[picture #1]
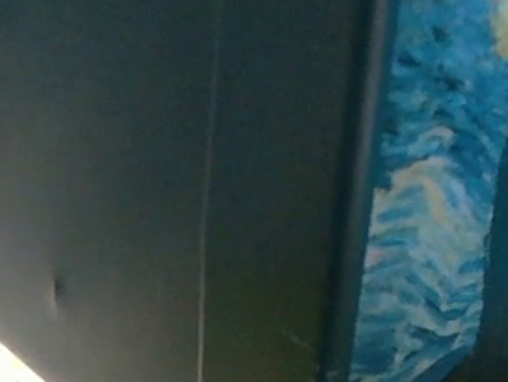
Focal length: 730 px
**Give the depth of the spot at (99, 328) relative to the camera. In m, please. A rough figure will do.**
0.09 m

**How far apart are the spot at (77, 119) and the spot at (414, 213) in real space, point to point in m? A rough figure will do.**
0.04 m

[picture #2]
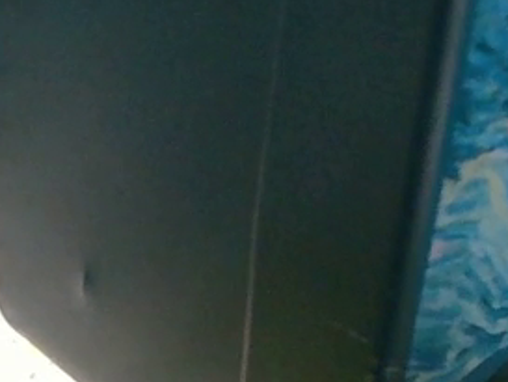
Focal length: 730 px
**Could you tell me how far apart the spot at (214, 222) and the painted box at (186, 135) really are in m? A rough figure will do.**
0.01 m

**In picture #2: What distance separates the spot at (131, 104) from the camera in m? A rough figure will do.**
0.08 m

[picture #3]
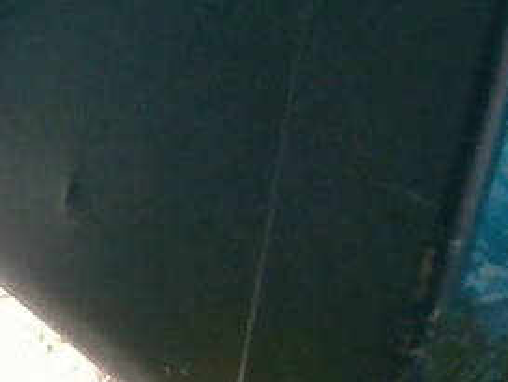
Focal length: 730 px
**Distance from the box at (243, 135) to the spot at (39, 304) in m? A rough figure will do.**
0.04 m

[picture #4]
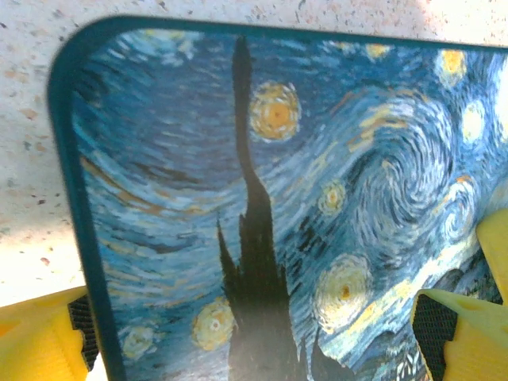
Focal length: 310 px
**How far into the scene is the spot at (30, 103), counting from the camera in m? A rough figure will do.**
0.10 m

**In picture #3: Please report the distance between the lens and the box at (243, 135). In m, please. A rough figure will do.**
0.06 m

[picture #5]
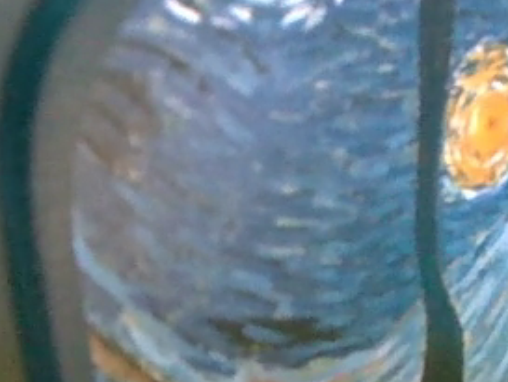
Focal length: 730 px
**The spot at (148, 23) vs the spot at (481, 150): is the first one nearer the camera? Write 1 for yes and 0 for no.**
1

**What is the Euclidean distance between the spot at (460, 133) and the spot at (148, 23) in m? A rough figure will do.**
0.03 m

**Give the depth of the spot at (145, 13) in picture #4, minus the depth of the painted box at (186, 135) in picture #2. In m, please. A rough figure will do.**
0.05 m

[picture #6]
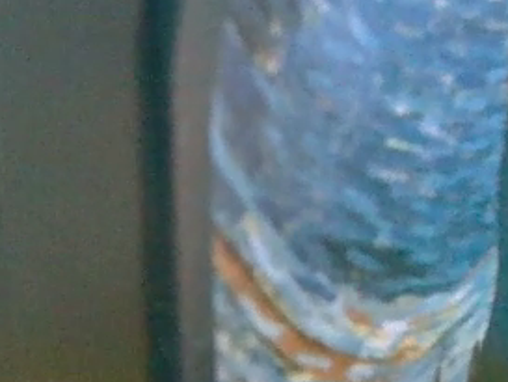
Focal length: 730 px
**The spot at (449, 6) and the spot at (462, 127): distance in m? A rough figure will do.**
0.01 m

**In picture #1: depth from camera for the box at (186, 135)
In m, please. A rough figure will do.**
0.07 m

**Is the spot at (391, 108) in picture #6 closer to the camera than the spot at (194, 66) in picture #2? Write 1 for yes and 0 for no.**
1

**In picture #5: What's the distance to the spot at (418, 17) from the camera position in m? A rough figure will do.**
0.06 m

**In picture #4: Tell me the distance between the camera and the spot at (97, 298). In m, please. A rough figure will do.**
0.09 m

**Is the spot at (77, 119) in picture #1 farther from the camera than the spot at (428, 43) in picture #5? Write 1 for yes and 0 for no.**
1

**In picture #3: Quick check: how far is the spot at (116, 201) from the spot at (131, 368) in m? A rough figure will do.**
0.02 m

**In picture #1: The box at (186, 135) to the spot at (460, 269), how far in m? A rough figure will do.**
0.03 m

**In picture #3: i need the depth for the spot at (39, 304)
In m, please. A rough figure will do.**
0.09 m

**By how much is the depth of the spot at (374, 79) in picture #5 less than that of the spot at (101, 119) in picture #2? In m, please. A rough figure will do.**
0.02 m

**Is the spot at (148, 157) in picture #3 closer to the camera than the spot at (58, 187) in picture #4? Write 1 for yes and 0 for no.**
1

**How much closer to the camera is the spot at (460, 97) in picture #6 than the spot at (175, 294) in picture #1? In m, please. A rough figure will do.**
0.02 m

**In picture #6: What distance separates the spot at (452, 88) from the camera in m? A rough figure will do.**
0.05 m

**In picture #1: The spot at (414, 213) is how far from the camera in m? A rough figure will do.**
0.06 m

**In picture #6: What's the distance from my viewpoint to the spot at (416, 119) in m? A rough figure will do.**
0.05 m

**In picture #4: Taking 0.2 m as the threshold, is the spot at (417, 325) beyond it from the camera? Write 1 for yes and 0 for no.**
0

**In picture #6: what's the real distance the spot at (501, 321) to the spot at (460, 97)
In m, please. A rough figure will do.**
0.02 m

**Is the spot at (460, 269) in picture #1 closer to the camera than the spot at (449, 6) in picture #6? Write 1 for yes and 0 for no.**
0

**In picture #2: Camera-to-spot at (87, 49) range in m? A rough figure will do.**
0.08 m

